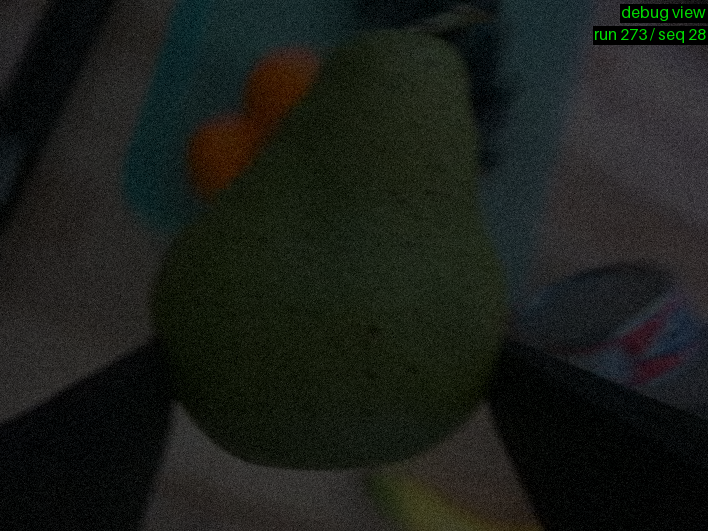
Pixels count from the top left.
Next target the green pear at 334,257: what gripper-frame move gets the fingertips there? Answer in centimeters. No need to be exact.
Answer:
0 cm to the left; 3 cm up; 2 cm back
